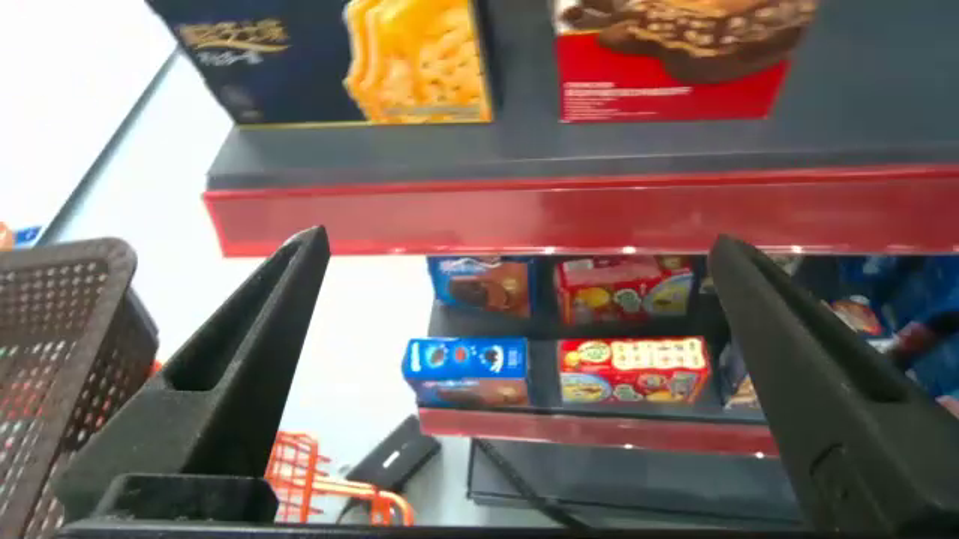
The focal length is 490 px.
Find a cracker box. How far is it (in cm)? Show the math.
Position in the image: (664, 59)
Edges: (558, 60), (787, 60)
Apparent size = 787 - 558 = 229 px
Real size: about 9.4 cm
Depth = focal length * real size / apparent size = 490 * 9.4 / 229 = 20.1 cm
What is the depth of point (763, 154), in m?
0.22
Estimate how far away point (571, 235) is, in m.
0.25
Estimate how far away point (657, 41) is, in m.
0.20
